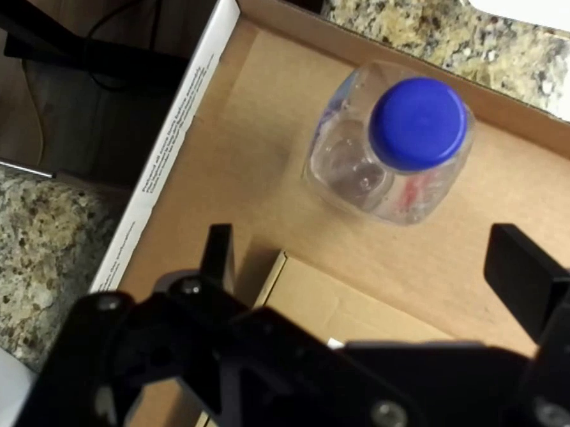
> Would the bottle at (x=393, y=135) be on the left or right hand side of a person looking over the camera's shoulder?
1. right
2. left
1
> After flipping this image so left swaps with right, is the bottle at (x=393, y=135) on the right or left?
1. right
2. left
2
